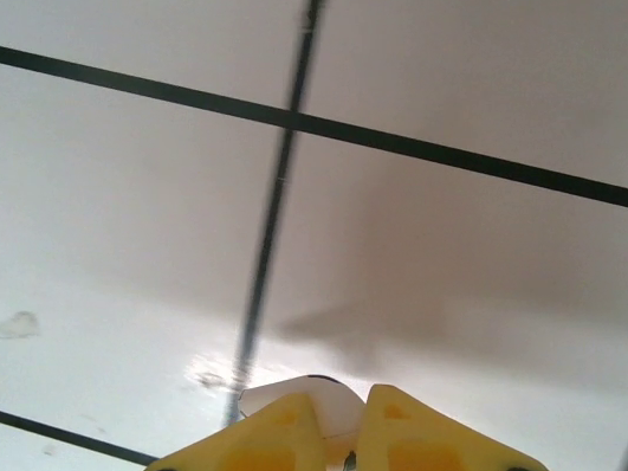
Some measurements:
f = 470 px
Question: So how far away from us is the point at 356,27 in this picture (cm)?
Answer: 10.2 centimeters

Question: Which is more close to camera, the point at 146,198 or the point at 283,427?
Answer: the point at 283,427

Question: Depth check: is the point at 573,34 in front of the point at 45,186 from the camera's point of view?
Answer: yep

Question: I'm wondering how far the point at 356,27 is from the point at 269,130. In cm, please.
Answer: 2.9 centimeters

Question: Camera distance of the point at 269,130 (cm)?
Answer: 10.9 centimeters

